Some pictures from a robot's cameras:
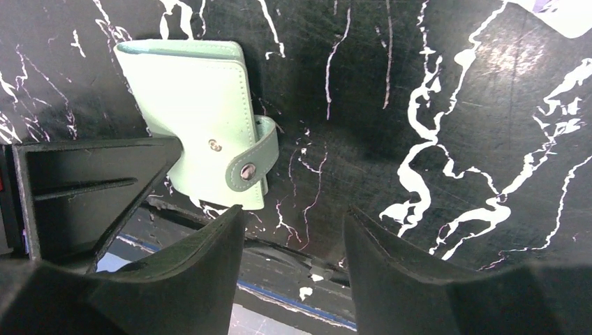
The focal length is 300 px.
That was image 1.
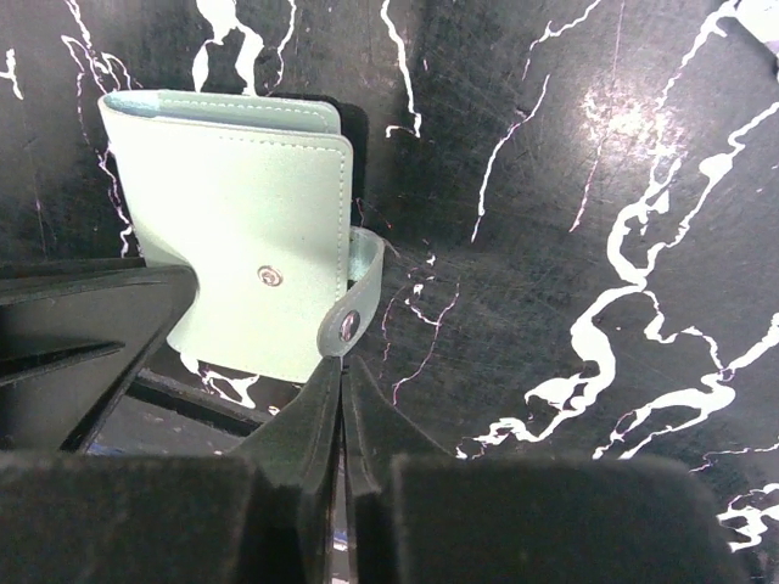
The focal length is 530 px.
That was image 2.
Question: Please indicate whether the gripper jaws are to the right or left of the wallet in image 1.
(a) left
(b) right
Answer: (b)

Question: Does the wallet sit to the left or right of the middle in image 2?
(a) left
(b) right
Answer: (a)

